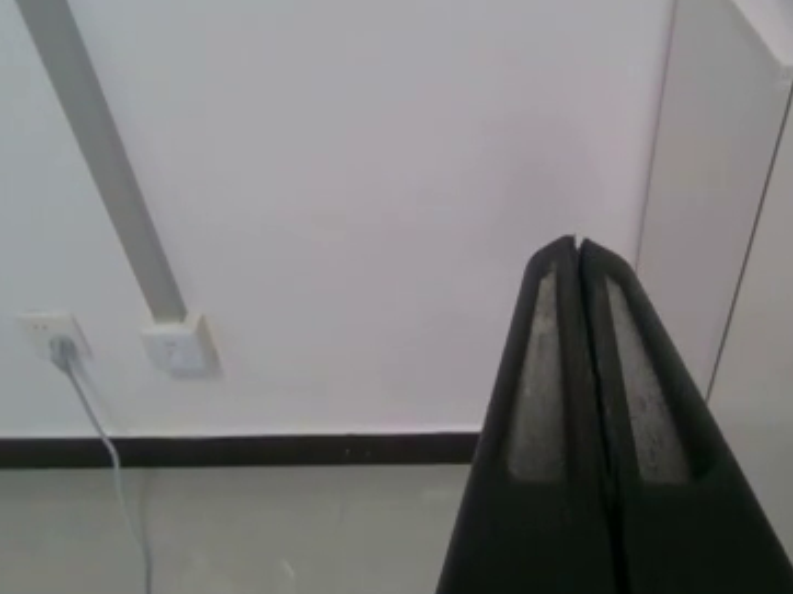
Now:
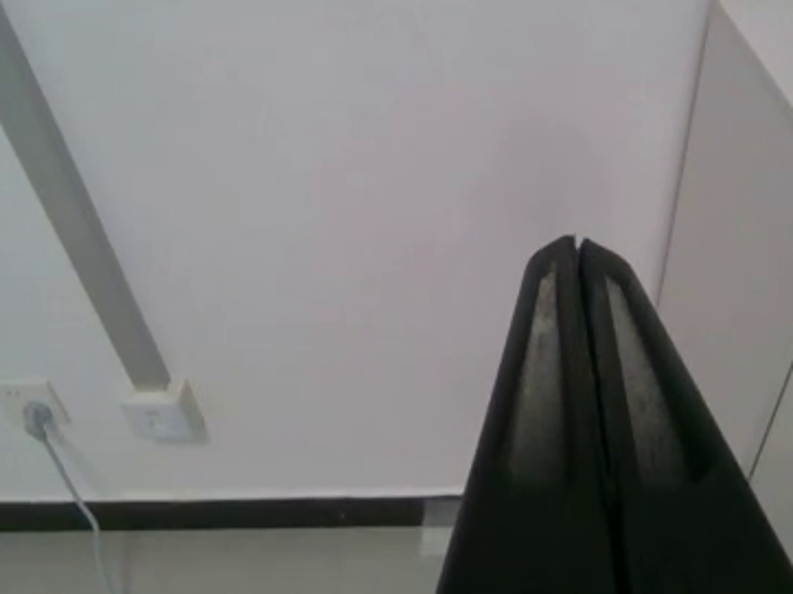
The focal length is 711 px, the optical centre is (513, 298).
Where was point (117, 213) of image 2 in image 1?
[144, 148]
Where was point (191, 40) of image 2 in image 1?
out of view
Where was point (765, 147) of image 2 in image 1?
[726, 62]
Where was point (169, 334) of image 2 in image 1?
[189, 267]
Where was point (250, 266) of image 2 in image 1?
[266, 199]
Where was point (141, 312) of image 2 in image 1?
[163, 245]
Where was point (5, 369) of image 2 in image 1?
[35, 302]
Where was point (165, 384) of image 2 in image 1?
[182, 317]
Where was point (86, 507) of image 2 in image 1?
[110, 443]
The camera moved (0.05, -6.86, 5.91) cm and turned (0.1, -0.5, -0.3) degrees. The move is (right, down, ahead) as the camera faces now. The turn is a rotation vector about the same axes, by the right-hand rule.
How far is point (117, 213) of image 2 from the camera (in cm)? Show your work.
Match in image 1: (144, 148)
Lens distortion: small
Without the rotation = (144, 148) rotated by (-0.1, 0.5, 0.3) degrees = (153, 148)
Disparity in y = 148 - 213 = -65 px
Pixels from centre = 148 - 298 = -150 px
Depth = (focal length * move down - pixels from centre * move ahead) / disparity = (711 * (-6.86) - (-150) * 5.91) / (-65) = (-4877.46 - (-886.5)) / (-65) = -3990.96 / (-65) = 61.4 cm
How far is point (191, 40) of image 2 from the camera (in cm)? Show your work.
Match in image 1: out of view, so can't triangulate
Estimated depth ≈ 51.8 cm
